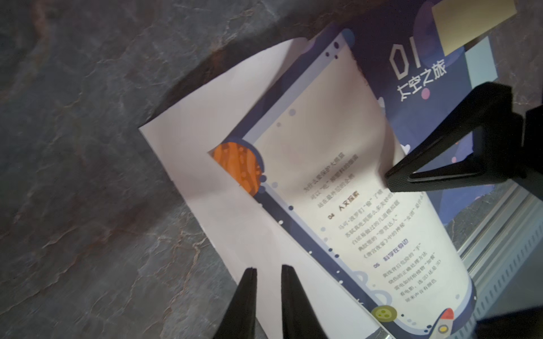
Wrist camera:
* **sensor-to-spot at (x=91, y=86) distance:** 14 centimetres
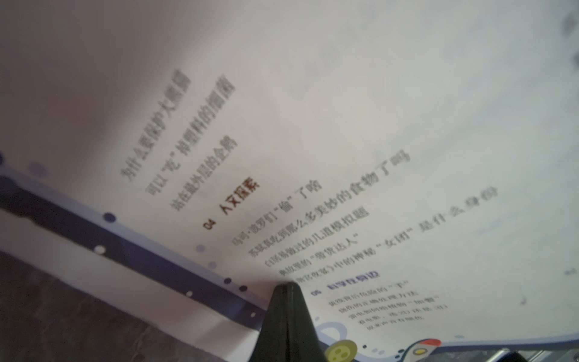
* **sensor-to-spot at (x=66, y=278) distance:** 7 centimetres
